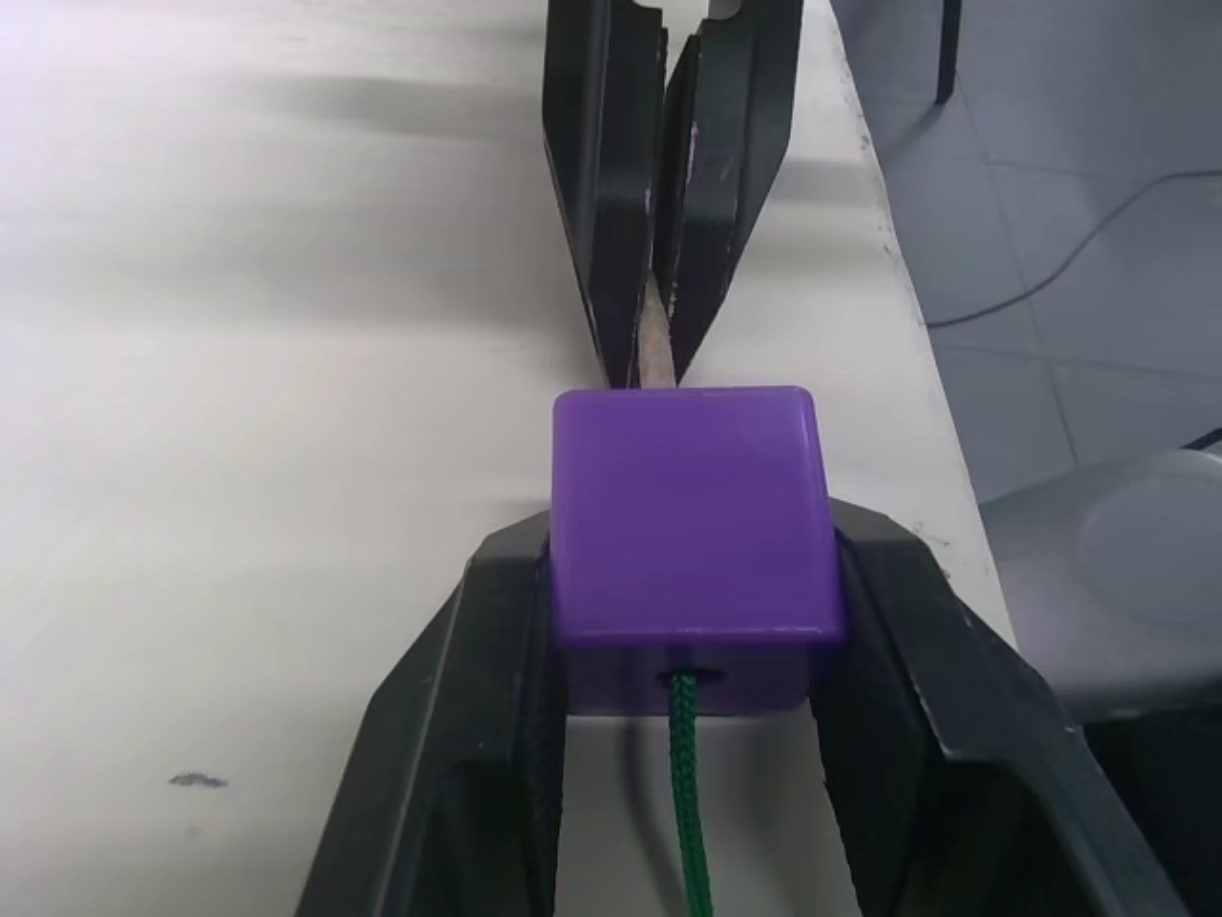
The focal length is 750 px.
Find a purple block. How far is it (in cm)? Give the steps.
Location: (694, 539)
Edges: (550, 552), (835, 549)
Apparent span = sqrt((835 - 550)^2 + (552 - 549)^2) = 285 px
Actual span: about 2.8 cm
Distance from the camera = focal length * actual span / apparent span = 750 * 2.8 / 285 = 7.4 cm
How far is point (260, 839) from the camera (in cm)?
8.3
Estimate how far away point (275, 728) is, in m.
0.089
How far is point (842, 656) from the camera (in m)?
0.072
